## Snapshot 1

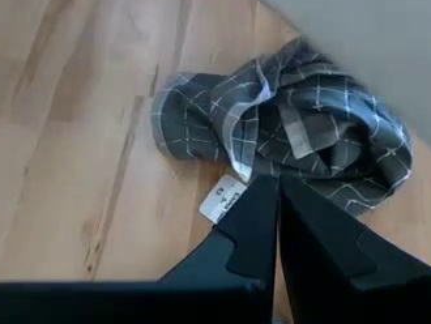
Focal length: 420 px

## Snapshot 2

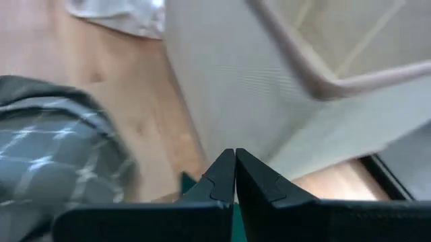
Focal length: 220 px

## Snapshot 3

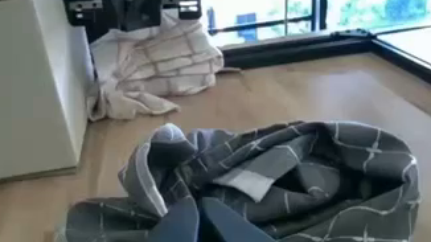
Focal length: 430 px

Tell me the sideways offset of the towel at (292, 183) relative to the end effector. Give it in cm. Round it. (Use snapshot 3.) 9 right
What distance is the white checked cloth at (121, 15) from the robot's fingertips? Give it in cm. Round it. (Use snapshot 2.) 33
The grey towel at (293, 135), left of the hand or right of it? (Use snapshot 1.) right
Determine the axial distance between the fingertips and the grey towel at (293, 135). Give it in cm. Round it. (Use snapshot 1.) 31
